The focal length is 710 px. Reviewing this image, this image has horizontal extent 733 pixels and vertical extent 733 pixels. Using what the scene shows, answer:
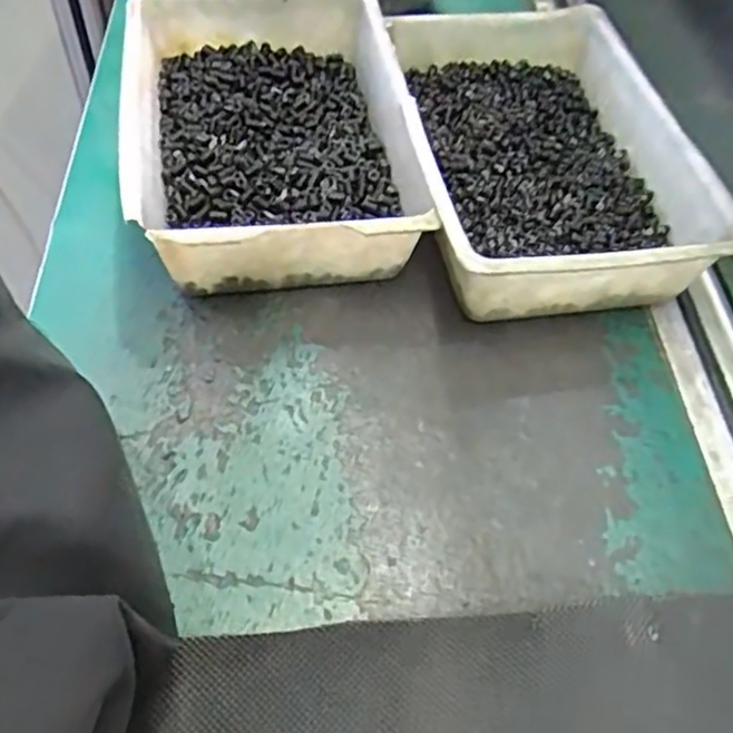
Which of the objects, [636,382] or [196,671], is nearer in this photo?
[196,671]

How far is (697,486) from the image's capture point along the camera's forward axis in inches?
11.70

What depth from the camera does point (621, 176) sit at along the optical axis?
36.7 centimetres

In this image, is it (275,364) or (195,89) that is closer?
(275,364)

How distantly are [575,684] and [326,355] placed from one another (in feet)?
0.546

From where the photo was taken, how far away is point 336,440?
303 millimetres

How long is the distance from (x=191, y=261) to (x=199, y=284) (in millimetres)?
22

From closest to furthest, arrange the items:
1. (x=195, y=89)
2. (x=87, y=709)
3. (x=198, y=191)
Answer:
(x=87, y=709), (x=198, y=191), (x=195, y=89)

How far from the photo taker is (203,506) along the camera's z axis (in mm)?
286

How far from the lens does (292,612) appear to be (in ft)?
0.866

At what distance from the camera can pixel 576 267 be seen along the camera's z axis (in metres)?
0.293

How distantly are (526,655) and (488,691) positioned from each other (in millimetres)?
18

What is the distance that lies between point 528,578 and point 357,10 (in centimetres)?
32.2

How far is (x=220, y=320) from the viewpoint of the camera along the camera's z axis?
13.22 inches

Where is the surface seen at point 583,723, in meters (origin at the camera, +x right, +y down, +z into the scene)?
(0.073, 0.121, 0.242)

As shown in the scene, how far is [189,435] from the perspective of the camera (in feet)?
0.990

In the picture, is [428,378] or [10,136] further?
[10,136]

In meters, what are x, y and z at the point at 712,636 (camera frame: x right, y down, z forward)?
(0.126, 0.098, 0.257)

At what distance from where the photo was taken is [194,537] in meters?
0.278

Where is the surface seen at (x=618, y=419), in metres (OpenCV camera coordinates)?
(0.111, 0.023, 0.311)

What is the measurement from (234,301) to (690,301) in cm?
22.2

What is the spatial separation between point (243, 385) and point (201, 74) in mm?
193

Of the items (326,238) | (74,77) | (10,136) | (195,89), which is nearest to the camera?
(326,238)
